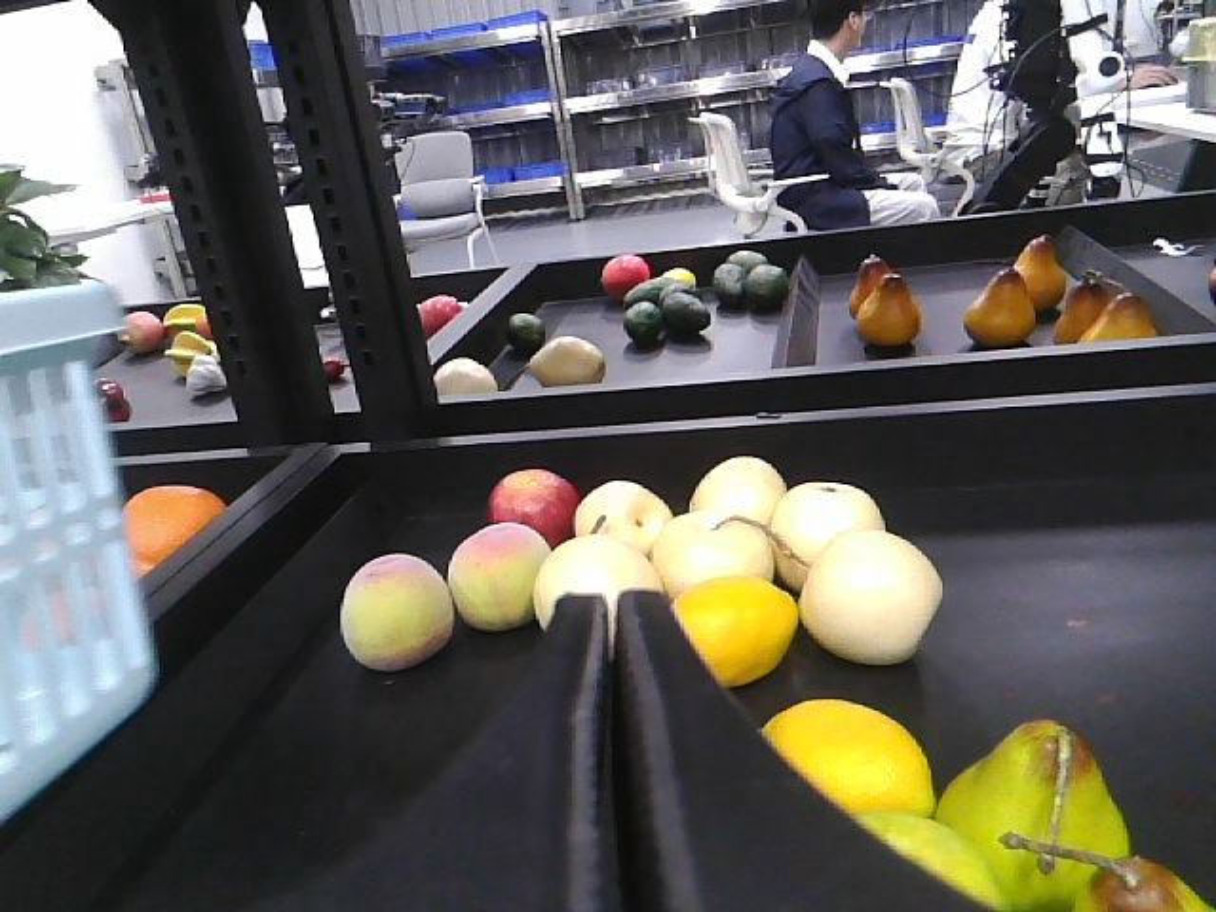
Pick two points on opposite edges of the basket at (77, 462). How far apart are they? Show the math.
Physical size ~ 19.2 cm
Edges: (77, 285), (77, 757)
Size in the image = 757 - 285 = 472 px
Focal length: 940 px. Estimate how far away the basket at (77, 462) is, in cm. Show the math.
Distance from the camera = focal length * physical size / size in the image = 940 * 19.2 / 472 = 38.2 cm
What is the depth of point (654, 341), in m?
1.320
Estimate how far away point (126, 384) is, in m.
1.522
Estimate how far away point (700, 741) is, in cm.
8.2
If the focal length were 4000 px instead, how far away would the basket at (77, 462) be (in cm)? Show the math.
Distance from the camera = focal length * physical size / size in the image = 4000 * 19.2 / 472 = 162.7 cm
